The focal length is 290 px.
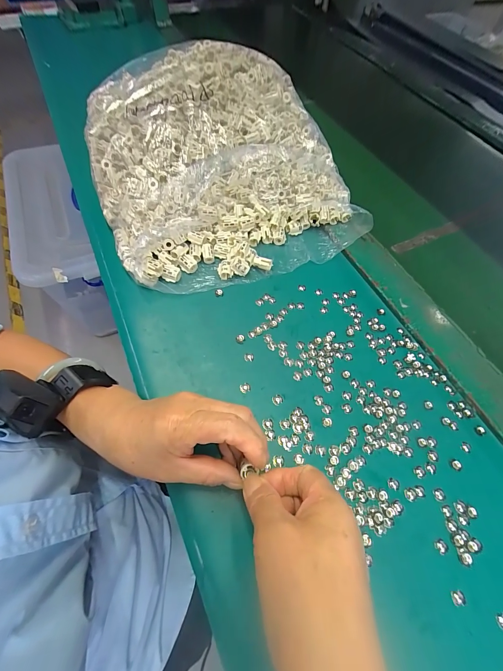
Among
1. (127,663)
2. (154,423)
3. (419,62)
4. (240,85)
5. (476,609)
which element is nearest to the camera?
(154,423)

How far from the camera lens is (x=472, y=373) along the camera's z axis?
319 mm

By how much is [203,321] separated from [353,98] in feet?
2.91

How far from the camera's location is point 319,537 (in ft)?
0.48

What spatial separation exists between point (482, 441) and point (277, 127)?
1.533ft

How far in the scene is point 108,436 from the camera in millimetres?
222

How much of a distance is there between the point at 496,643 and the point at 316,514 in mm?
202

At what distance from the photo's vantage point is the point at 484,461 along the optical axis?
10.96 inches

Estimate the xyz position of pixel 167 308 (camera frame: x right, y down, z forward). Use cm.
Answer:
(-9.7, -3.2, 33.7)

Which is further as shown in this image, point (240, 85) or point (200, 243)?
point (240, 85)

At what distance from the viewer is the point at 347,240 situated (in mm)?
397

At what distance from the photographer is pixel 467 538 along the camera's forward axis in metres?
0.24

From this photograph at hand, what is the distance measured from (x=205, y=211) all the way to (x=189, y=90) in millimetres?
183

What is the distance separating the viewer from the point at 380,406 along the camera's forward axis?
297mm

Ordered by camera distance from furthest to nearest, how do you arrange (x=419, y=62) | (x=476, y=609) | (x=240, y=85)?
(x=419, y=62) > (x=240, y=85) > (x=476, y=609)

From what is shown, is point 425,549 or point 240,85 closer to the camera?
point 425,549

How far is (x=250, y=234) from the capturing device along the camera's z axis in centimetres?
39.3

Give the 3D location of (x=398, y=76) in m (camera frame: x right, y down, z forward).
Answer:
(0.377, -0.666, 0.749)

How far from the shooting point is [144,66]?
46.4 cm

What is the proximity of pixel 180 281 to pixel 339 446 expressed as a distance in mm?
253

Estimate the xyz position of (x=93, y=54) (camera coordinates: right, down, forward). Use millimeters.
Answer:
(-395, -702, 729)

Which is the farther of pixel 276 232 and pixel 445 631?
pixel 276 232

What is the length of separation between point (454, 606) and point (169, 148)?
547 millimetres
